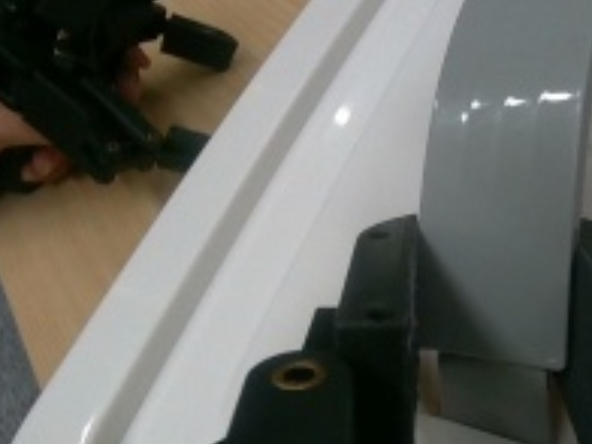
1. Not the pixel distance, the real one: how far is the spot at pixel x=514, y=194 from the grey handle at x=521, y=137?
10 mm
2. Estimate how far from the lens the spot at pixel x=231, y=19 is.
456 mm
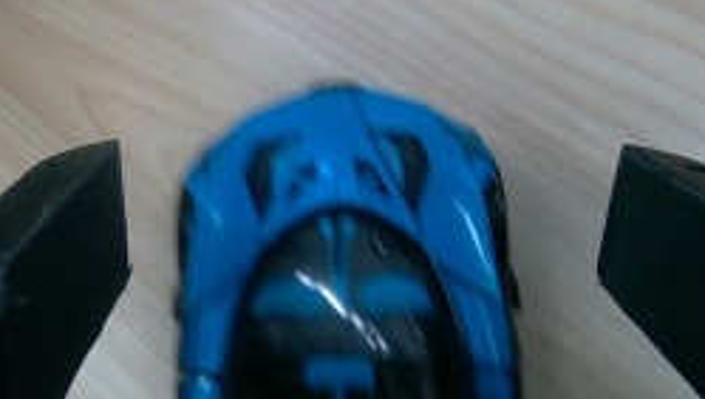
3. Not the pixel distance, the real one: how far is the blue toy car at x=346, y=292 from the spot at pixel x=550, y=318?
52 mm
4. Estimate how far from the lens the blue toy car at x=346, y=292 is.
114 mm
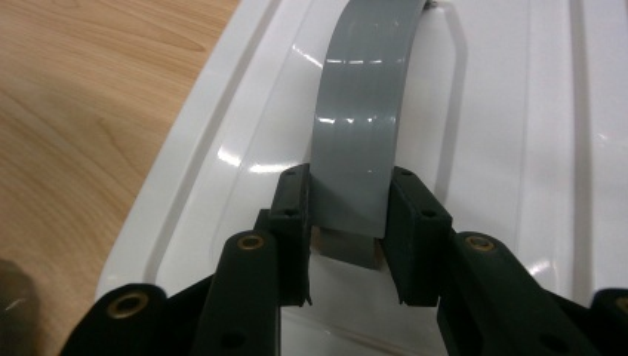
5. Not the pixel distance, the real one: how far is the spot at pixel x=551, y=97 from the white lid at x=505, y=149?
30 mm
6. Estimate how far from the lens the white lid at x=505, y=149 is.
127 mm
